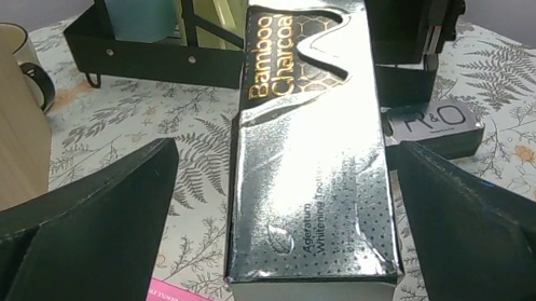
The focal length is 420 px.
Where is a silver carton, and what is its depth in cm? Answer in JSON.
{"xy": [312, 241], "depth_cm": 11.5}
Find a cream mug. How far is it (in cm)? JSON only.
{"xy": [45, 99], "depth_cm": 42.1}
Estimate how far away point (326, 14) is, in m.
0.163
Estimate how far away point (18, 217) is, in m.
0.079
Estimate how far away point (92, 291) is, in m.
0.089
